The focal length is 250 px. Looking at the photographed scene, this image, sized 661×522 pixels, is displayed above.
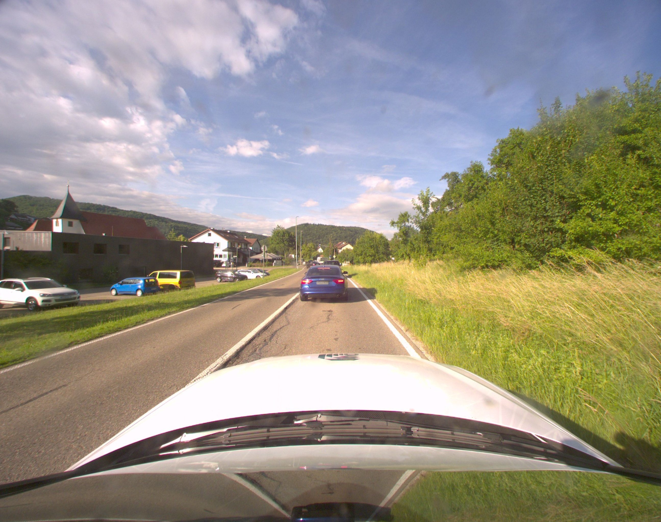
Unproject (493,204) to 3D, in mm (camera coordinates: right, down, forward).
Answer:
(7206, -2474, 11287)

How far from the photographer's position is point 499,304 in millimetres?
5484

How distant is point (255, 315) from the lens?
23.0 ft

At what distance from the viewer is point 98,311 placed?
939cm

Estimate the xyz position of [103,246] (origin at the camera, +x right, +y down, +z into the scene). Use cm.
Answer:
(-3023, -166, 3222)

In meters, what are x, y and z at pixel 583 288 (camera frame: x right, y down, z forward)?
(4.49, 0.52, 4.46)

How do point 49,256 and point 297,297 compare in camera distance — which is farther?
point 49,256

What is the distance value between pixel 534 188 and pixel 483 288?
4.37m

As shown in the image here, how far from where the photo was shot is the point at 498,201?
10700 mm

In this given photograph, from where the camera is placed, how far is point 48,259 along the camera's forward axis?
22719 millimetres

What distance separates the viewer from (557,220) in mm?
7600

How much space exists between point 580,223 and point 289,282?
1504cm

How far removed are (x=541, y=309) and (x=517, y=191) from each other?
233 inches

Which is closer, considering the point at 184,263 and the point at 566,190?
the point at 566,190

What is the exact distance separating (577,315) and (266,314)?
21.7 ft

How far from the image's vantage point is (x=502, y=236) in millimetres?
10454

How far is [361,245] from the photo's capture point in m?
42.8

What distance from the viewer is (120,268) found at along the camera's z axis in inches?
1092

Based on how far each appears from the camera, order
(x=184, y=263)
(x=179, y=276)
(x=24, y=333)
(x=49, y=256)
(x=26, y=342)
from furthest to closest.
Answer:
1. (x=184, y=263)
2. (x=49, y=256)
3. (x=179, y=276)
4. (x=24, y=333)
5. (x=26, y=342)

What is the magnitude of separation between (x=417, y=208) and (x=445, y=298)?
14130 millimetres

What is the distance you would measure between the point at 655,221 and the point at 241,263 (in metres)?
76.8

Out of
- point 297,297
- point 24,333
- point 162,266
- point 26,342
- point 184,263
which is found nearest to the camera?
point 26,342

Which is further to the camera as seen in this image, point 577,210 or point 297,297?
point 297,297
